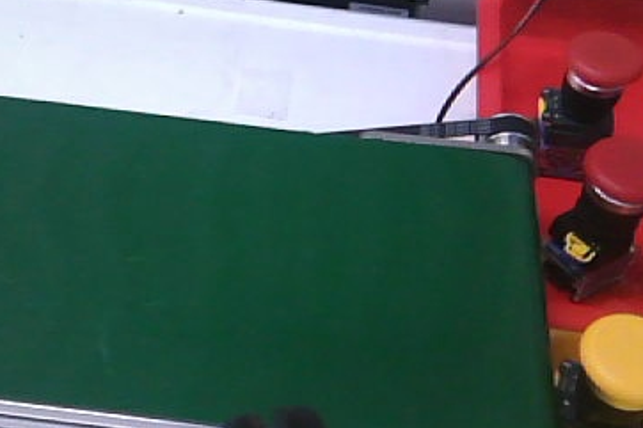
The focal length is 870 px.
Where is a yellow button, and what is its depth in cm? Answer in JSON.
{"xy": [635, 361], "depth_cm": 31.5}
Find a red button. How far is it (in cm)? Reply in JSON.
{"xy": [606, 59], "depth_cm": 42.0}
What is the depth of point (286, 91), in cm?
51.4
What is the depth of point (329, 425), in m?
0.304
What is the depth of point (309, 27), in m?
0.551
